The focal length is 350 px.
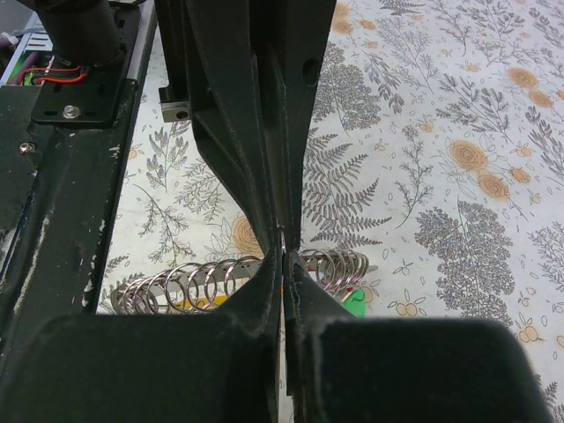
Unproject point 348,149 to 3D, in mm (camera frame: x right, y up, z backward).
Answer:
(62, 65, -340)

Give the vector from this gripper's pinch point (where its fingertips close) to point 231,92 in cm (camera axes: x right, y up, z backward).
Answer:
(-1.9, 6.3, 2.4)

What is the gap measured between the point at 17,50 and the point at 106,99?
0.133m

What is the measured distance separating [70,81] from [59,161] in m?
0.091

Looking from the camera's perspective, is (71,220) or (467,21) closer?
(71,220)

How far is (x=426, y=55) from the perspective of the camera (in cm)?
43.7

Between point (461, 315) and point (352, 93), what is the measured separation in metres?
0.250

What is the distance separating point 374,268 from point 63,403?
265 mm

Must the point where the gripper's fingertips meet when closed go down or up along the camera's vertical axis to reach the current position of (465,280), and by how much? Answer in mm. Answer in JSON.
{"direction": "down", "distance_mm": 35}

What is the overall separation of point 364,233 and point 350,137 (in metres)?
0.110

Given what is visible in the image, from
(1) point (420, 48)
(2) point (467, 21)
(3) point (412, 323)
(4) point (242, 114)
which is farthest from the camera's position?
(2) point (467, 21)

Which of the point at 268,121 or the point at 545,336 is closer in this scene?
the point at 268,121

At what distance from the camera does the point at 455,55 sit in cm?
44.3

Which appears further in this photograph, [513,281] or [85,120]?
[85,120]

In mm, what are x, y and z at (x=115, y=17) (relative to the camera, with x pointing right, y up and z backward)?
(-193, 225, -388)

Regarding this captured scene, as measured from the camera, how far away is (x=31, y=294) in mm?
238

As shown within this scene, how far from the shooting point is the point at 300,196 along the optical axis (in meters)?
0.152

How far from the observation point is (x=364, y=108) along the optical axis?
372 mm

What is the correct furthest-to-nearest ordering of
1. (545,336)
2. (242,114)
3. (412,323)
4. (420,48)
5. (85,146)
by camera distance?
(420,48) > (85,146) > (545,336) > (242,114) > (412,323)

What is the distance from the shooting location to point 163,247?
26.7cm

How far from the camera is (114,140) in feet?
1.026

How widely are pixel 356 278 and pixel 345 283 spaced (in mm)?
12

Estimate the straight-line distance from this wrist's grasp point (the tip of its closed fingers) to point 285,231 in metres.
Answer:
0.015

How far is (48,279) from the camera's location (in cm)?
24.4

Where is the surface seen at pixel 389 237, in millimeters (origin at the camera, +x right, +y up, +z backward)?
(88, -19, -293)

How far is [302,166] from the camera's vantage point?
0.489 feet

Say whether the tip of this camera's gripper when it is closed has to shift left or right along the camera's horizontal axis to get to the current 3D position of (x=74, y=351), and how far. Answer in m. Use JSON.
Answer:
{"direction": "left", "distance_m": 0.019}
